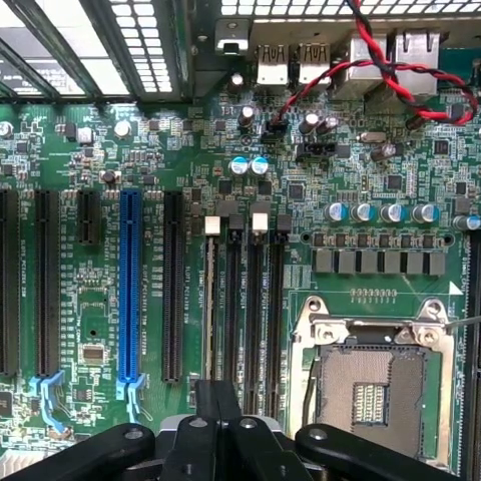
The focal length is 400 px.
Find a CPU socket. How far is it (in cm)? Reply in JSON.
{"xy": [375, 385], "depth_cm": 18.8}
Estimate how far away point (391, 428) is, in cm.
18.8
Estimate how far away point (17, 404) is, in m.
0.20
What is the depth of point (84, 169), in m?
0.19
